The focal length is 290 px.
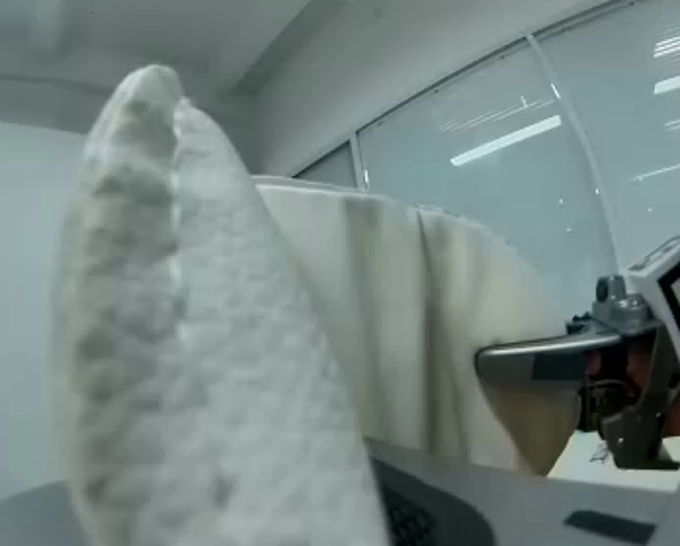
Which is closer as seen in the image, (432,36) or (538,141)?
(538,141)

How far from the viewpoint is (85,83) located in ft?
5.184

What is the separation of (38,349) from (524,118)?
9.252ft

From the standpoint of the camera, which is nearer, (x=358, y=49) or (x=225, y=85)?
(x=358, y=49)

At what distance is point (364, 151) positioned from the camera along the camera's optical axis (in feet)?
6.166

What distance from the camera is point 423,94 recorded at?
63.84 inches

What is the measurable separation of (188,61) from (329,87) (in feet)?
4.633

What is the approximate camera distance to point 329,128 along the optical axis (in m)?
2.123

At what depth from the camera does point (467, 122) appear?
4.770 ft

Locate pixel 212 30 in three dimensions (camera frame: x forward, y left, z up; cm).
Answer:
(202.1, 102.7, 215.4)

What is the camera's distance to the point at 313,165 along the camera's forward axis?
2198 millimetres

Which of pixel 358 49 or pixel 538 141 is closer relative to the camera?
pixel 538 141

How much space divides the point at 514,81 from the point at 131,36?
279.5cm

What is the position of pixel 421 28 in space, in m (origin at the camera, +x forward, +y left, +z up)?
(1.678, -0.593, 1.625)

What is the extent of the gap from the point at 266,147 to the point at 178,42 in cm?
127.1

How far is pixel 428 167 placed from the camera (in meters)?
1.586

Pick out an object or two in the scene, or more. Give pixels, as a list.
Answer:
- cushion (204,433)

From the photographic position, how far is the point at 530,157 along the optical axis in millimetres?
1251
